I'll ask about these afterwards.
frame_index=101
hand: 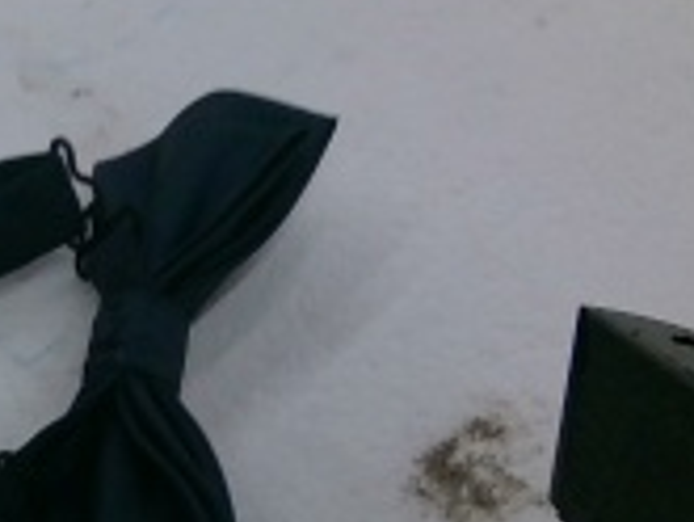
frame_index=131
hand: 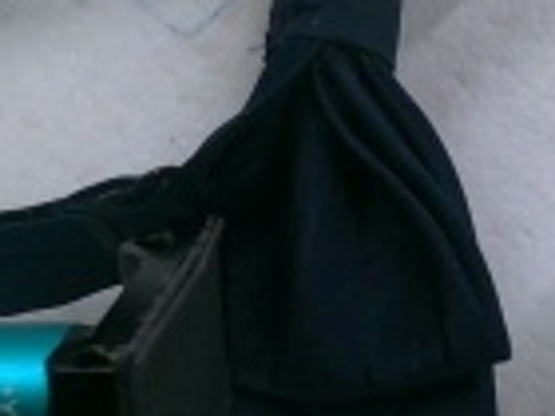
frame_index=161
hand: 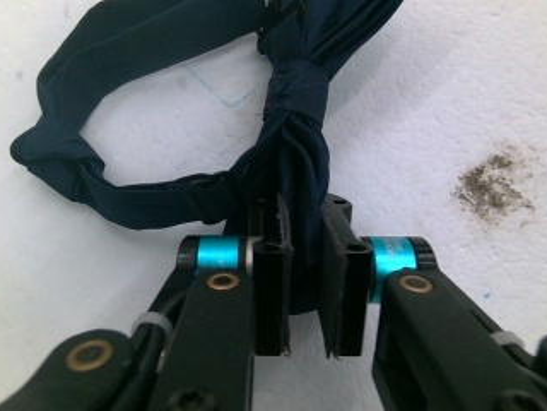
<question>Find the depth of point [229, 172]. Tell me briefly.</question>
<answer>9.1 cm.</answer>
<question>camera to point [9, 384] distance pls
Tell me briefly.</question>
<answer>It's roughly 11.1 cm from the lens.</answer>
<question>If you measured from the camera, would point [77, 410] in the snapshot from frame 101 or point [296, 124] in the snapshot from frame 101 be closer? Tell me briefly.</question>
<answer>Pretty sure it's point [77, 410] in the snapshot from frame 101.</answer>
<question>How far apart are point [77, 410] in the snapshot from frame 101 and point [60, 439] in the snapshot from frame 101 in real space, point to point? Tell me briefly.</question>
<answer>Estimated: 0.6 cm.</answer>
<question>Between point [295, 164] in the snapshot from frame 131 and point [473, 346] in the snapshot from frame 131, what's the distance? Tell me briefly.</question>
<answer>Straight line: 2.8 cm.</answer>
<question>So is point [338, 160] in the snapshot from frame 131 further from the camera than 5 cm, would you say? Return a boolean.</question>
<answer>true</answer>
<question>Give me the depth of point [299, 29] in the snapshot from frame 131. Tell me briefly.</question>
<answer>Somewhere near 9.7 cm.</answer>
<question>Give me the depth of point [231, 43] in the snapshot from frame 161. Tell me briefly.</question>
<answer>About 13.1 cm from the camera.</answer>
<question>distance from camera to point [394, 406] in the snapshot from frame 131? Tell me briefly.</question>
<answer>It's 10.4 cm away.</answer>
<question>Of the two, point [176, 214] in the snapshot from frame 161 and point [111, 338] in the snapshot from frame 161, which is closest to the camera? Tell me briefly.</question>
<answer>Point [111, 338] in the snapshot from frame 161 is nearer the lens.</answer>
